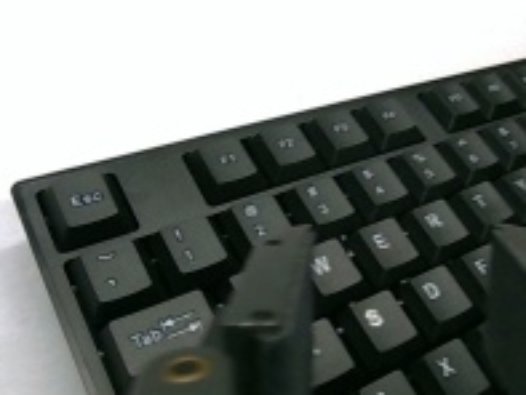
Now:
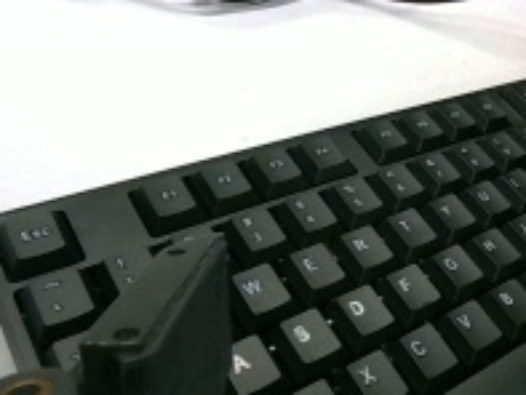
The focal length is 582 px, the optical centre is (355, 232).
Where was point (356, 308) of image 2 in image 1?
[431, 291]
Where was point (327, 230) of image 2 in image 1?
[396, 204]
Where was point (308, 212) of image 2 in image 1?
[376, 182]
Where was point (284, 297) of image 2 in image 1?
[354, 277]
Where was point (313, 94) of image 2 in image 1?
[370, 51]
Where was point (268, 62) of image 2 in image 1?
[321, 14]
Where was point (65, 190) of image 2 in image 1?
[111, 149]
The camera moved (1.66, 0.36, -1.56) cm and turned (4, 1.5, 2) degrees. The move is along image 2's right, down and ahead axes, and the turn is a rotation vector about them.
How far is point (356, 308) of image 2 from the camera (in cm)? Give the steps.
Match in image 1: (431, 291)
Lens distortion: small
Without the rotation = (431, 291) rotated by (-4, -1.5, -2) degrees = (419, 330)
Disparity in x = 419 - 356 = 63 px
Pixels from centre = 419 - 355 = 64 px
Depth = (focal length * move right - pixels from centre * move ahead) / disparity = (582 * 1.66 - 64 * (-1.56)) / 63 = (966.12 - (-99.84)) / 63 = 1065.96 / 63 = 16.9 cm
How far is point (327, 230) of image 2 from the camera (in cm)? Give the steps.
Match in image 1: (396, 204)
Lens distortion: small
Without the rotation = (396, 204) rotated by (-4, -1.5, -2) degrees = (380, 244)
Disparity in x = 380 - 327 = 53 px
Pixels from centre = 380 - 355 = 25 px
Depth = (focal length * move right - pixels from centre * move ahead) / disparity = (582 * 1.66 - 25 * (-1.56)) / 53 = (966.12 - (-39)) / 53 = 1005.12 / 53 = 19.0 cm
